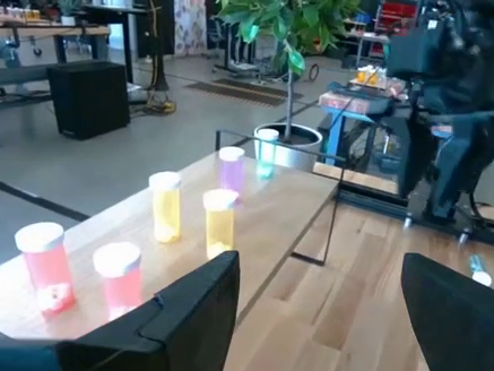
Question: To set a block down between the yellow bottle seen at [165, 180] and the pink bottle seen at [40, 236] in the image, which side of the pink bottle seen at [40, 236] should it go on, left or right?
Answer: right

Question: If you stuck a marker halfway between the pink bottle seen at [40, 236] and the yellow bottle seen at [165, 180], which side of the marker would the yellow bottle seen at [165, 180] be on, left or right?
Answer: right

